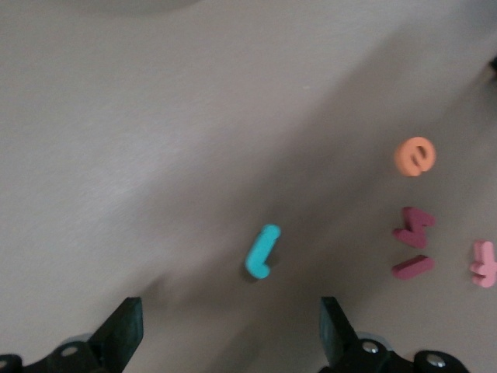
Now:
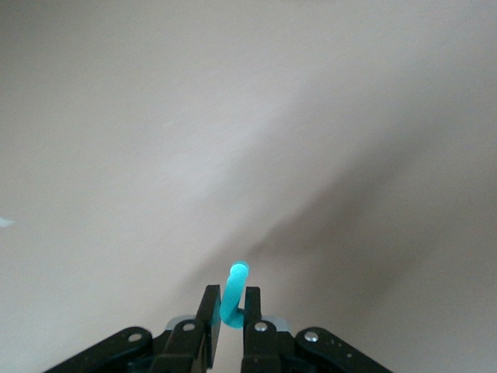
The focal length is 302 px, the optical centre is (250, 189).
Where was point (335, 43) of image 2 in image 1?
[116, 78]
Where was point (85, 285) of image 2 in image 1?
out of view
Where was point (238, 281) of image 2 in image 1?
moved
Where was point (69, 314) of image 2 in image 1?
out of view
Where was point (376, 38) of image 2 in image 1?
[168, 82]
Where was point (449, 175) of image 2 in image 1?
[245, 254]
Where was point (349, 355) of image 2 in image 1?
on the gripper
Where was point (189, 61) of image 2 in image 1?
out of view
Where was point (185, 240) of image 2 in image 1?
out of view
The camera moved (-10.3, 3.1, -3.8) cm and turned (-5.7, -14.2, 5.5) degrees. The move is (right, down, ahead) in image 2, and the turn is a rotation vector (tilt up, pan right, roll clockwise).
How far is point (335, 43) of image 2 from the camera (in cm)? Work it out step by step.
Same point in image 1: (116, 78)
Lens distortion: small
Without the rotation = (116, 78) rotated by (5.7, 14.2, -5.5) degrees = (184, 62)
Shift in x = 184 - 335 = -151 px
Pixels from centre = 184 - 250 = -66 px
Depth = (focal length · move right - pixels from centre · move ahead) / shift = (302 · (-10.3) - (-66) · (-3.8)) / (-151) = (-3110.6 - 250.8) / (-151) = -3361.4 / (-151) = 22.3 cm
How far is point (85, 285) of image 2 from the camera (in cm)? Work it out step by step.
Same point in image 1: out of view, so can't triangulate
Depth ≈ 25.4 cm
